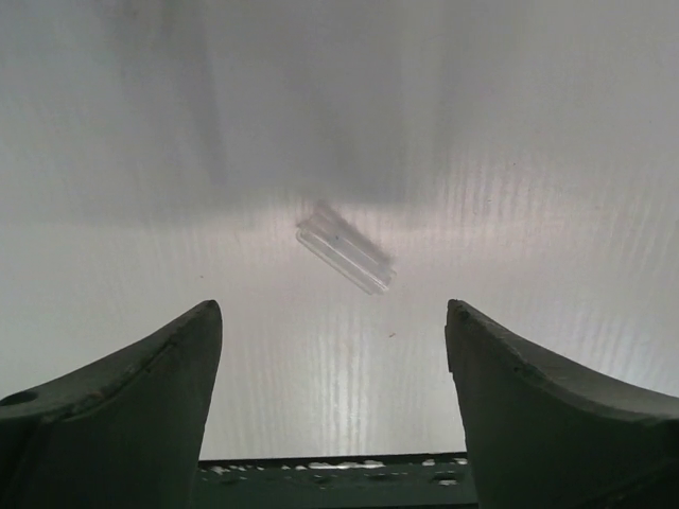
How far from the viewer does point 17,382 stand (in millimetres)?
214

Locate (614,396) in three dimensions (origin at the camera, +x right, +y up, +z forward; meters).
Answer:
(0.044, -0.023, 0.073)

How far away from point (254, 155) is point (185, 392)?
86 mm

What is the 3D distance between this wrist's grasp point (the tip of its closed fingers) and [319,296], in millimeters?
43

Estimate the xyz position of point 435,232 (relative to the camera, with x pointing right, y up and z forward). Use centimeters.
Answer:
(3.7, 0.8, 17.8)

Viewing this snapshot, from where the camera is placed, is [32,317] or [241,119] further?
[32,317]

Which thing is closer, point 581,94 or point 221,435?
point 581,94

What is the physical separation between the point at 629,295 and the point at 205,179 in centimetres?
18.2

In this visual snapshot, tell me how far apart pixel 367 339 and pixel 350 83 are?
0.359ft

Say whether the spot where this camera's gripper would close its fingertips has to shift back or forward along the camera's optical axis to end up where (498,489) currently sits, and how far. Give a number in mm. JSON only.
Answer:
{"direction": "back", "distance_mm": 48}

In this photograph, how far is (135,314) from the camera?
196 millimetres

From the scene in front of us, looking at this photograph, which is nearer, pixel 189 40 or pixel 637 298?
pixel 189 40

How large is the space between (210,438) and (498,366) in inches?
7.25

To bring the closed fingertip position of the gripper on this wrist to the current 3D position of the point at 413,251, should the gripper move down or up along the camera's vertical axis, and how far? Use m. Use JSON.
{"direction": "up", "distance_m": 0.019}

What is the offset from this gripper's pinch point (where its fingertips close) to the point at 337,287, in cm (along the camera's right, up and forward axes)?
(0.2, 0.4, 4.1)

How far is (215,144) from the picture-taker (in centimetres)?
15.9

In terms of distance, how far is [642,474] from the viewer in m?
0.056

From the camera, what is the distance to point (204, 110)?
0.504 feet

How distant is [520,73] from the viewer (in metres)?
0.150

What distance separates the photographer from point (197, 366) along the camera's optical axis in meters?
0.121

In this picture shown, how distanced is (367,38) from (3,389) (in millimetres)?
229

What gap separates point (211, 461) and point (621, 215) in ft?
0.752

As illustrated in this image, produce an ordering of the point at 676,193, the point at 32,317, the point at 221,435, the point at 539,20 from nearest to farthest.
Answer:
the point at 539,20 < the point at 676,193 < the point at 32,317 < the point at 221,435

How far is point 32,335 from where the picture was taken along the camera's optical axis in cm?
20.0

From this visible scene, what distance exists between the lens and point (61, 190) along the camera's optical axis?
6.56 inches

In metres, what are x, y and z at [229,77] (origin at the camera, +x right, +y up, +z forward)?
(-0.036, 0.058, 0.148)

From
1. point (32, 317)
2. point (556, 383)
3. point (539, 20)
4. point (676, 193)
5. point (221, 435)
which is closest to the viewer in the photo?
point (556, 383)
